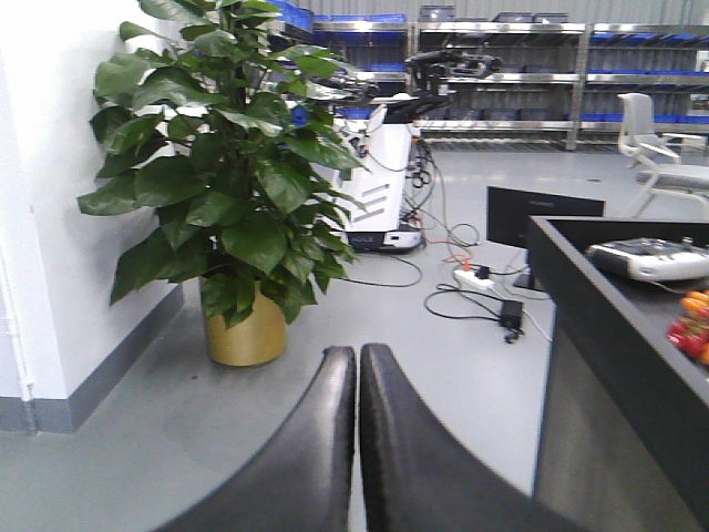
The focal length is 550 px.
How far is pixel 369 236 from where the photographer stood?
301.6 cm

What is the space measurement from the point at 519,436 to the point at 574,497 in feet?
2.138

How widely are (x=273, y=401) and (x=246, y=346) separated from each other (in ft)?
0.722

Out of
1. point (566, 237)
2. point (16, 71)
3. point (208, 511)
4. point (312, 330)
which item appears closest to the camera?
point (208, 511)

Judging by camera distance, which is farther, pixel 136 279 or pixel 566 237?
pixel 136 279

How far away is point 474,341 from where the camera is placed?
2.099m

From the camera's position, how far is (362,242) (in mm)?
3033

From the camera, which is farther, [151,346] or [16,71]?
[151,346]

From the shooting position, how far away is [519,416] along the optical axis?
1660 mm

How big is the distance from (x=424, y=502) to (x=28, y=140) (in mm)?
1542

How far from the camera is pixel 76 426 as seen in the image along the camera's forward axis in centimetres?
157.7

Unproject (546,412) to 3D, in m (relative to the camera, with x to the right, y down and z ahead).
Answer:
(0.380, 0.321, 1.076)

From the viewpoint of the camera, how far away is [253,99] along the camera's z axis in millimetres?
1691

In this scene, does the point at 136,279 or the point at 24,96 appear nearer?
the point at 24,96

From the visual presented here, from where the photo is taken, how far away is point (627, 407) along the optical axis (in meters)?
0.660

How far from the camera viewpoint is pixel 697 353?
67.8 cm

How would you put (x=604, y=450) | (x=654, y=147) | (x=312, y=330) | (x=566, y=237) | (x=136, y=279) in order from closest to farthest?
1. (x=604, y=450)
2. (x=566, y=237)
3. (x=136, y=279)
4. (x=312, y=330)
5. (x=654, y=147)

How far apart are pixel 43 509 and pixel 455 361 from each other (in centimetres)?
129.2

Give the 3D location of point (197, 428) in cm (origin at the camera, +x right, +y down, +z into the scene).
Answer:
(-44.1, 51.7, 158.2)

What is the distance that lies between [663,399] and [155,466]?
126.5 cm

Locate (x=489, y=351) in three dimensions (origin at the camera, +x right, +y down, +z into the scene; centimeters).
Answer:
(50.6, 38.3, 202.7)

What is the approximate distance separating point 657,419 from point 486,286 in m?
1.980

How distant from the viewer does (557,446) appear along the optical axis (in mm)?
1026
